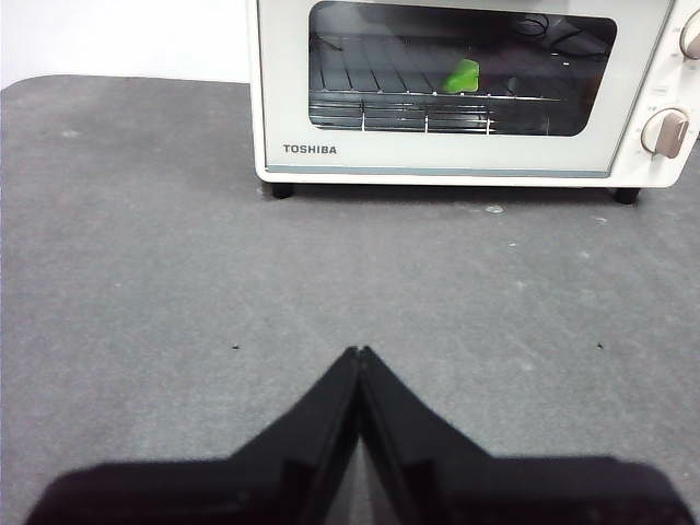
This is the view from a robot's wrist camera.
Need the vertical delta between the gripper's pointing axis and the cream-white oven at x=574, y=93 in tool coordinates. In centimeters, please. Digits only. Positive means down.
-5.9
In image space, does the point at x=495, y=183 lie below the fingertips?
no
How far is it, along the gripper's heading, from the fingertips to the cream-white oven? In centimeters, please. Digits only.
30.4
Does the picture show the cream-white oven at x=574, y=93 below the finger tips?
no
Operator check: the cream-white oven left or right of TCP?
right
